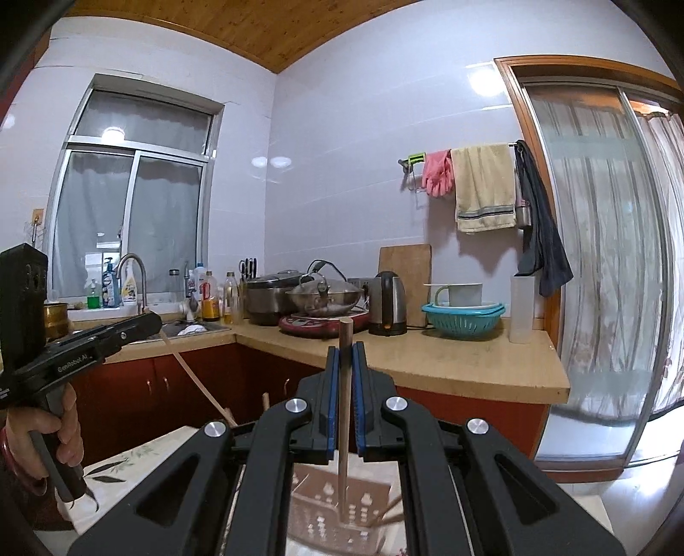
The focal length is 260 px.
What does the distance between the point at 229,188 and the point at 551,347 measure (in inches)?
74.04

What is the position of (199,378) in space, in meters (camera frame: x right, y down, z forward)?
(-0.565, 0.350, 0.859)

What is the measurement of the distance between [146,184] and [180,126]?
0.537m

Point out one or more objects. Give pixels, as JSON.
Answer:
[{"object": "floral cloth", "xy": [128, 462]}]

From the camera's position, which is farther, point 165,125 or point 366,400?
point 165,125

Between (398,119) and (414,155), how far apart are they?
0.987 feet

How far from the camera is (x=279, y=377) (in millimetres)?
855

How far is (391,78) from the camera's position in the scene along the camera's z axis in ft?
3.666

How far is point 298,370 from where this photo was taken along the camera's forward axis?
0.791 metres

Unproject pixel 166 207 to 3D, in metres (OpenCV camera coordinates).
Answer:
(-1.169, -0.527, 1.365)

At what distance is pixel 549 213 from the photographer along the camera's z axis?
689mm

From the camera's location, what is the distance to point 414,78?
3.401ft

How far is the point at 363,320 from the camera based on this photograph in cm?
100.3

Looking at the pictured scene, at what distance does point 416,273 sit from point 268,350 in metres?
0.664

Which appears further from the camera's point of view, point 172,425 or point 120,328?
point 172,425

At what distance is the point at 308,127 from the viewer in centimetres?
150.6

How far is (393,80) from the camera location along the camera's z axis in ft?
3.647
